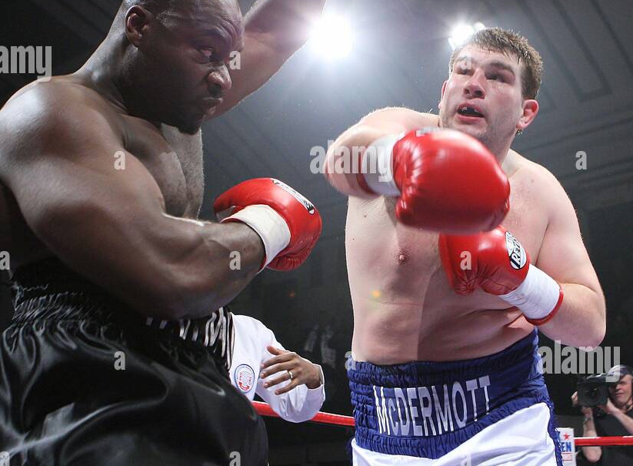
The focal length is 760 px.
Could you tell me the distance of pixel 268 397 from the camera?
2580mm

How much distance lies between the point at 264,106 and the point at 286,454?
383 cm

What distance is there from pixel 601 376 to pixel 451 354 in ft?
7.99

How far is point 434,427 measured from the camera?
5.54 feet

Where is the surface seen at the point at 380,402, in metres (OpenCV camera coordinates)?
(0.15, 0.39, 1.77)

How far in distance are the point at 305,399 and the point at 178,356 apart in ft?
4.94

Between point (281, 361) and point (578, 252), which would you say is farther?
point (281, 361)

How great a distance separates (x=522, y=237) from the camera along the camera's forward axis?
1.86 meters

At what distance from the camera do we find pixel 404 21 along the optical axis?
7.92 meters

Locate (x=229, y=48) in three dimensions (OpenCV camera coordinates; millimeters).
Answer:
(-128, -272, 1111)

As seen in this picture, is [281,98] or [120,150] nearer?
[120,150]

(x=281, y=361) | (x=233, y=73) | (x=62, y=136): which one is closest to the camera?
(x=62, y=136)

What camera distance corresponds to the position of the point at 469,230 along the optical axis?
128cm

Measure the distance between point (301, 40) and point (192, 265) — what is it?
30.8 inches

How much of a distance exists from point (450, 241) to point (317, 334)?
6716 mm

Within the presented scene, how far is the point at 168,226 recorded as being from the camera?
0.94 meters

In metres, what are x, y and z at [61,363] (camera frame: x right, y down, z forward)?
(-0.31, 0.16, 0.94)

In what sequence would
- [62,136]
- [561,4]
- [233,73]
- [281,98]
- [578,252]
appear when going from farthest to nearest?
[281,98] → [561,4] → [578,252] → [233,73] → [62,136]

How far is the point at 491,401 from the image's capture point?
1.68 meters

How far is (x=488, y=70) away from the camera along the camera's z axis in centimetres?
186

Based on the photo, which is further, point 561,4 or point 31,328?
point 561,4

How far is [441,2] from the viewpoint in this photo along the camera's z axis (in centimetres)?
766

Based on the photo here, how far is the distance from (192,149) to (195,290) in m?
0.35
